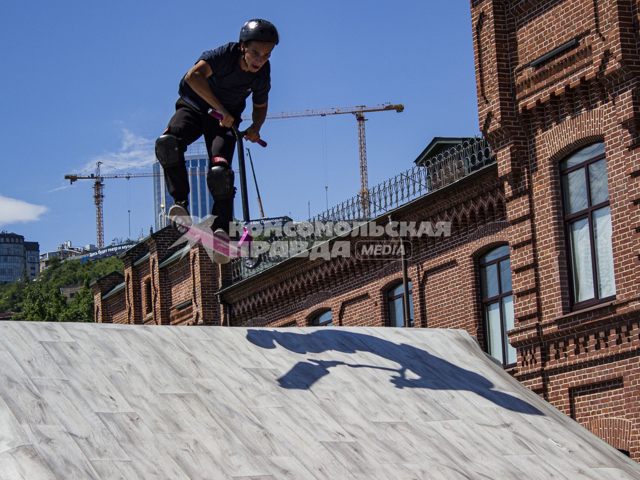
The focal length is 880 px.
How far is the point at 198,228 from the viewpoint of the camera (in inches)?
394

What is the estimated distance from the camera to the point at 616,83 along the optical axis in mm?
12432

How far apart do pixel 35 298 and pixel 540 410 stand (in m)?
61.6

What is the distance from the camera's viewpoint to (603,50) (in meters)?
12.5

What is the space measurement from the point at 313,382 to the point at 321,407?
56 centimetres

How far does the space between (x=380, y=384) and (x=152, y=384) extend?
98.7 inches

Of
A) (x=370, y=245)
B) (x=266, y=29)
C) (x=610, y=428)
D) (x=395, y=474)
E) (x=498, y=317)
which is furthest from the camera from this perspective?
(x=370, y=245)

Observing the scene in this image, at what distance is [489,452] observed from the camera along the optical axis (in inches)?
321

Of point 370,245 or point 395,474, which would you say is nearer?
point 395,474

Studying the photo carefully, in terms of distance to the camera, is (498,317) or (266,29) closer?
(266,29)

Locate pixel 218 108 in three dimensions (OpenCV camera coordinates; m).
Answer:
(-1.15, -1.49, 9.91)

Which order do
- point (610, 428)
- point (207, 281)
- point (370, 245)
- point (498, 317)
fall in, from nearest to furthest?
1. point (610, 428)
2. point (498, 317)
3. point (370, 245)
4. point (207, 281)

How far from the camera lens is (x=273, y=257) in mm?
24124

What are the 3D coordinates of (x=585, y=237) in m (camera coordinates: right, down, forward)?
(3.97, -0.04, 13.13)

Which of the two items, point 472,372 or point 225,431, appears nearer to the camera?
point 225,431

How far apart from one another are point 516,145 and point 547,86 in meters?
1.11

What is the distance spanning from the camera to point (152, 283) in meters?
30.7

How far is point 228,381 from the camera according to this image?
838 centimetres

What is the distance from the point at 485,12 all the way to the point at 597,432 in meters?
7.05

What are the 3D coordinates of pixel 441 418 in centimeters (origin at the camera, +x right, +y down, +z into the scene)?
(120, 176, 867)

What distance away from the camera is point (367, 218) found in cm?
2028

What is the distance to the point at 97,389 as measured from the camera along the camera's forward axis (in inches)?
294

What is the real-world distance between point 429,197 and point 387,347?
7.76m
